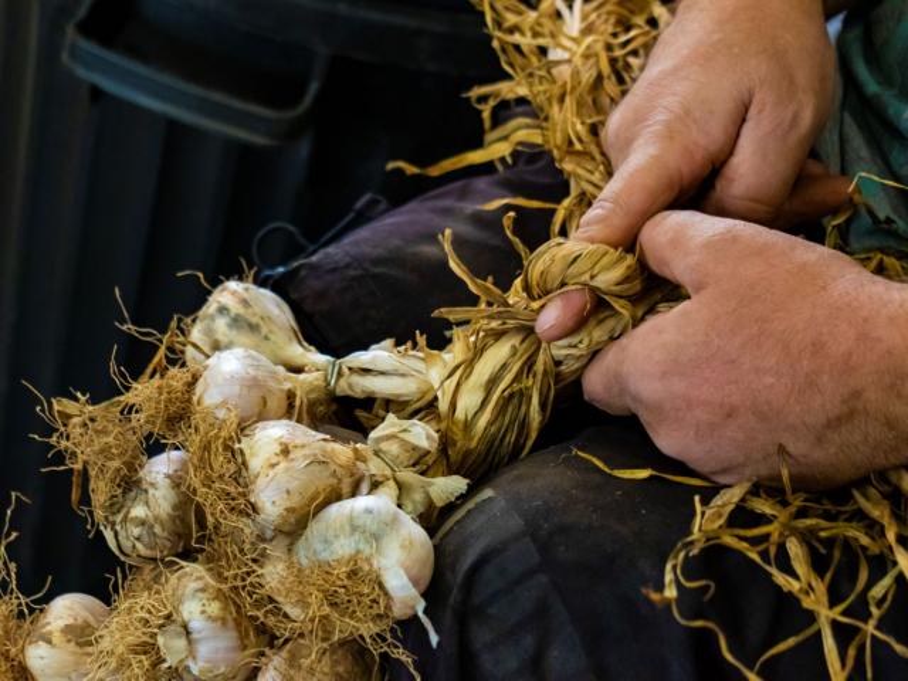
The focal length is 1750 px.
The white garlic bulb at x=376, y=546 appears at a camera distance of 32.9in.
